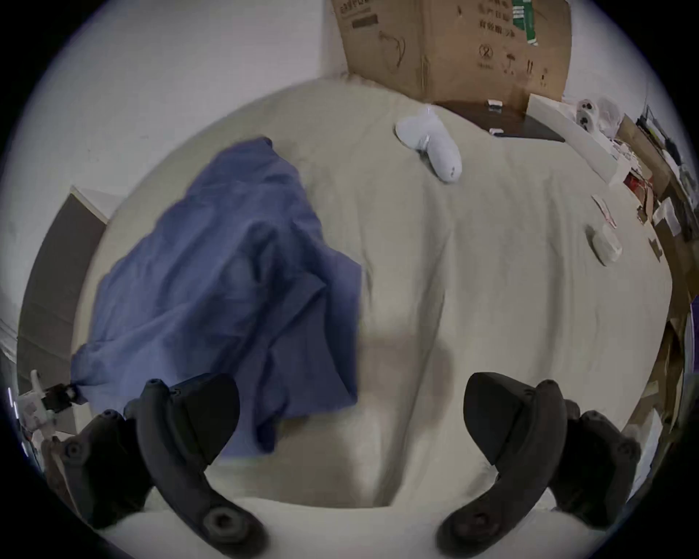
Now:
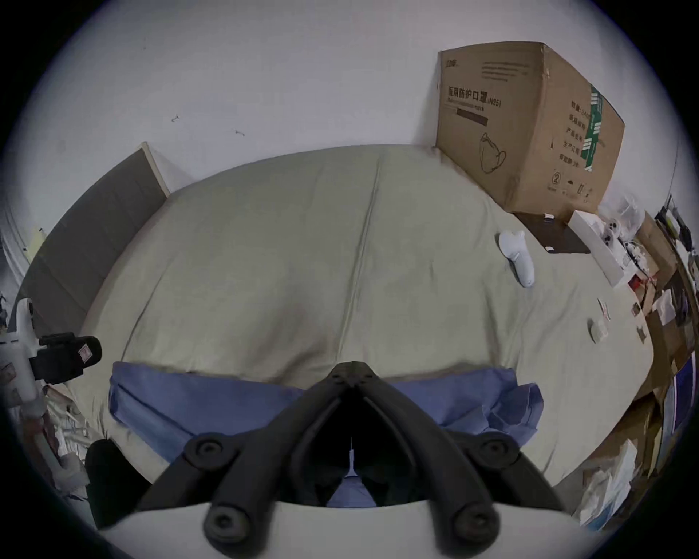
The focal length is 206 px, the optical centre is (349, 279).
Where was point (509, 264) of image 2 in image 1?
[418, 156]
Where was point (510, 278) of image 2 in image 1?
[420, 175]
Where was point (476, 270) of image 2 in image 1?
[348, 178]
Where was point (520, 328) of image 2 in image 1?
[437, 254]
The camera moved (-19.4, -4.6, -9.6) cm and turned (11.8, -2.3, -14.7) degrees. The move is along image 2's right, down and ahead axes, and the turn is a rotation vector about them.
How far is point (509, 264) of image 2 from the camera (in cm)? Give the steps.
Same point in image 1: (418, 156)
Lens distortion: too large to triangulate
Estimated depth ≈ 32.5 cm
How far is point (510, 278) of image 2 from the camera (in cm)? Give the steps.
Same point in image 1: (420, 175)
Lens distortion: too large to triangulate
Estimated depth ≈ 30.4 cm
